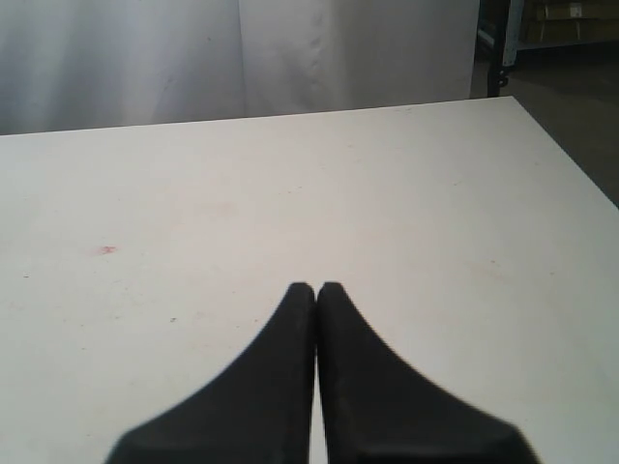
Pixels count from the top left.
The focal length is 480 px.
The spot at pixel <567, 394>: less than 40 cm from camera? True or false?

True.

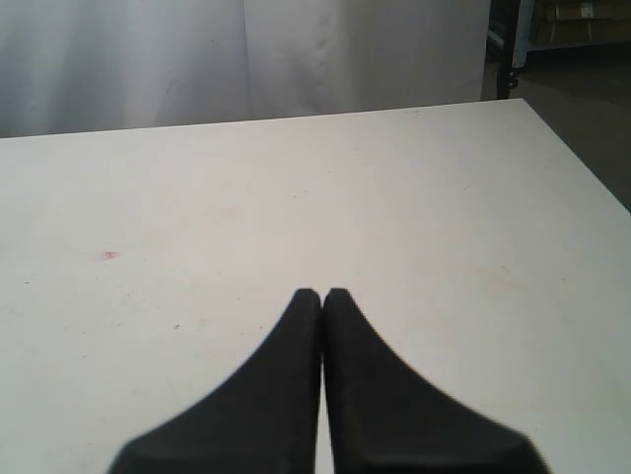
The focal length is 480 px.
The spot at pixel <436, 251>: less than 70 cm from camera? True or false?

True.

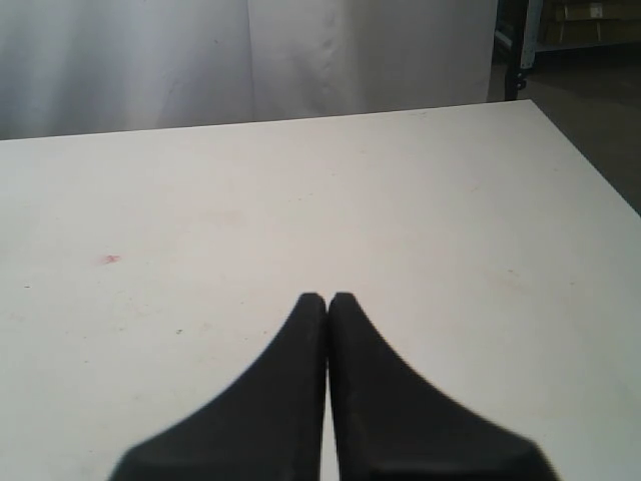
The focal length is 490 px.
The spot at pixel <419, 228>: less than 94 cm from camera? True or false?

True.

